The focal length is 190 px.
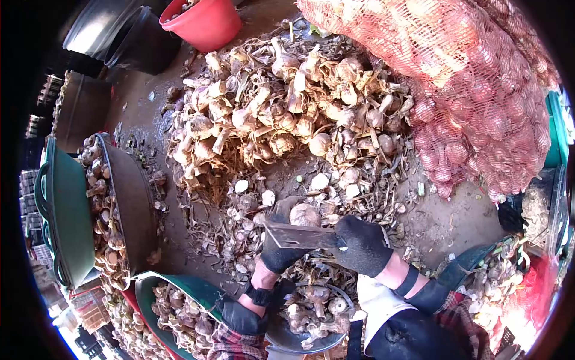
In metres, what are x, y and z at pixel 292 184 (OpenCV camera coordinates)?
(-0.022, -0.005, 0.497)

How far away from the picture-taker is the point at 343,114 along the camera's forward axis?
38.5cm

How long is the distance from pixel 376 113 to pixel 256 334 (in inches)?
20.89

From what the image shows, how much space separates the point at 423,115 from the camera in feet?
1.166

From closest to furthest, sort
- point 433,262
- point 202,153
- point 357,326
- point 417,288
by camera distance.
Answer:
point 417,288 < point 357,326 < point 202,153 < point 433,262

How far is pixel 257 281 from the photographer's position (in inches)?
10.84

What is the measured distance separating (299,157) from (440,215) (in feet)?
1.553

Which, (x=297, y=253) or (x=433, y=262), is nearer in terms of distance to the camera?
(x=297, y=253)

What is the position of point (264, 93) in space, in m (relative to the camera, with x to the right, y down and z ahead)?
(-0.071, -0.184, 0.329)

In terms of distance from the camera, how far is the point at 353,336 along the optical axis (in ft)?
0.973

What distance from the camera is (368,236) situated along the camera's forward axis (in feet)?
0.816

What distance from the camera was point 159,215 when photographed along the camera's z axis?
55.3 centimetres

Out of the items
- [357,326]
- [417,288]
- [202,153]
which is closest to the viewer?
[417,288]

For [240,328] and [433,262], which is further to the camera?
[433,262]

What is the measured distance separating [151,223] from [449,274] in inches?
43.11

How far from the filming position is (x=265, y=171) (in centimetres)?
50.6

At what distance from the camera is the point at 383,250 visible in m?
0.259

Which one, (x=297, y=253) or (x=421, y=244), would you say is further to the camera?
(x=421, y=244)

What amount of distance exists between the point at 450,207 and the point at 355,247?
17.83 inches

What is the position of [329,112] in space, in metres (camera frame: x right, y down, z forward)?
(0.074, -0.183, 0.433)

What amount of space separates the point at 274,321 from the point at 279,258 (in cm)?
35.9

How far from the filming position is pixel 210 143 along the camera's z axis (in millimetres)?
401

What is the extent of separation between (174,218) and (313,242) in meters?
0.570
